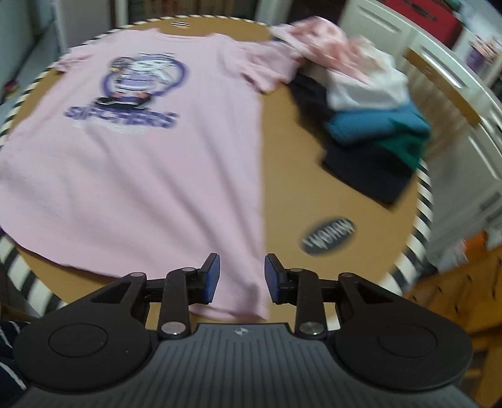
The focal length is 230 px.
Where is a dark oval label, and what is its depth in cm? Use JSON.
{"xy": [330, 234], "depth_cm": 25.2}
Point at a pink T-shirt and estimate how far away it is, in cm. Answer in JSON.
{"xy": [135, 166], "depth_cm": 25.2}
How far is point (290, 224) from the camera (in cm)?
25.2
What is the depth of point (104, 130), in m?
0.28
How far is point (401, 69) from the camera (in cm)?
82.1
